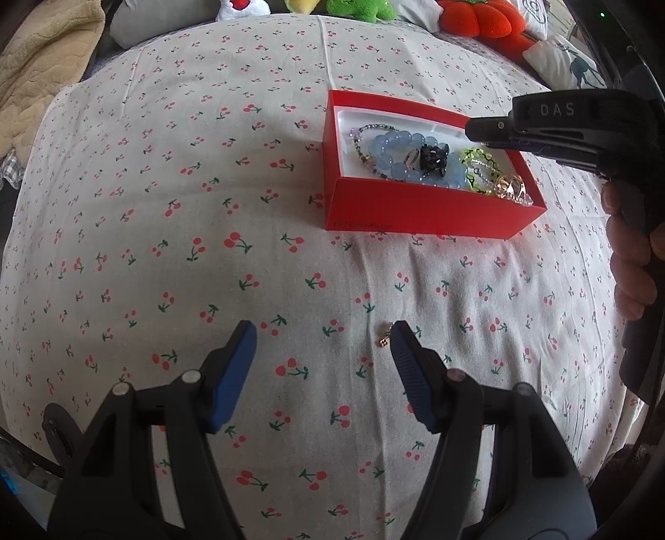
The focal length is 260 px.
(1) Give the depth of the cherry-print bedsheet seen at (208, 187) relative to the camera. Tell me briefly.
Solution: 0.176 meters or so.
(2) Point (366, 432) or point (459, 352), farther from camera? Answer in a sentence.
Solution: Point (459, 352) lies farther out.
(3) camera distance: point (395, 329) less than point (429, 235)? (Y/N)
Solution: Y
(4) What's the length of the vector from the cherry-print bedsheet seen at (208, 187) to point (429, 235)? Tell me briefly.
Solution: Around 0.173 meters.
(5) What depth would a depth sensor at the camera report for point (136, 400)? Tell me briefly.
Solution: About 0.059 meters from the camera.
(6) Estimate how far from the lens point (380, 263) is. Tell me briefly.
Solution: About 0.167 meters from the camera.
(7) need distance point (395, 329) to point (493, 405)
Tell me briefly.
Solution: Just about 0.056 meters.
